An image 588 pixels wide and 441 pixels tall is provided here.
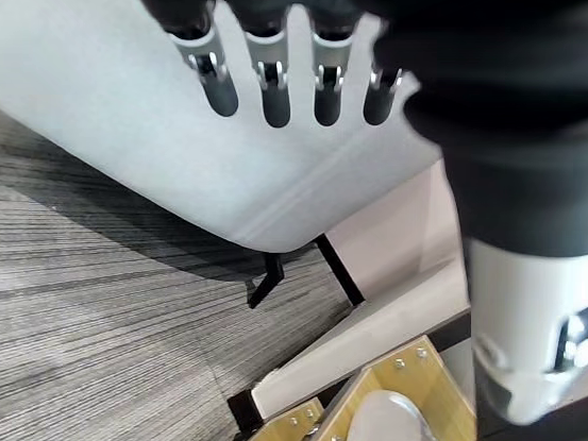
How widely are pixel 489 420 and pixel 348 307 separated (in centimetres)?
91.9

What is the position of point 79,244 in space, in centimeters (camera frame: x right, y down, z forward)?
(-33.5, 3.9, 52.9)

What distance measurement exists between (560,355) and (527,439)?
96 mm

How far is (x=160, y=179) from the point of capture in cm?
46.8

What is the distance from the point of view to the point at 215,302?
658 mm

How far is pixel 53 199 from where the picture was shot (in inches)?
21.57

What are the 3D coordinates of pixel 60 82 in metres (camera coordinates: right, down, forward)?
(-0.262, -0.155, 0.387)

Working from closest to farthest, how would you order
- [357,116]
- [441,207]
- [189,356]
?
[357,116] < [189,356] < [441,207]

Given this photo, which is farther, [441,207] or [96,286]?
[441,207]

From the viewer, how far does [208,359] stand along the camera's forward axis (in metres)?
0.572

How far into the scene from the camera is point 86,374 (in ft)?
1.428

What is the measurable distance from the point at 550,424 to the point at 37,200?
2.137 feet

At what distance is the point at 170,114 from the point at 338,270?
83.3 centimetres

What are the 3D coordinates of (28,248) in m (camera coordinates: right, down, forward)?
(-0.371, 0.039, 0.476)

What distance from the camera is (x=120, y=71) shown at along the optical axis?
38.1cm

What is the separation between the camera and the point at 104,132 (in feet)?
1.386

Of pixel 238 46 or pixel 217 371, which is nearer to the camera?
pixel 238 46

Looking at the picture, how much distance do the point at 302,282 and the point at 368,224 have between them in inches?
13.35

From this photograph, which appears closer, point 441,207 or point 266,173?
point 266,173

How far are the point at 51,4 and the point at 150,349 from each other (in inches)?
17.60

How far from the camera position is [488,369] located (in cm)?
7.9

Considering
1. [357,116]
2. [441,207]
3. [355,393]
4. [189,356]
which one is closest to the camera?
[355,393]

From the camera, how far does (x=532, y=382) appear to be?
73 mm
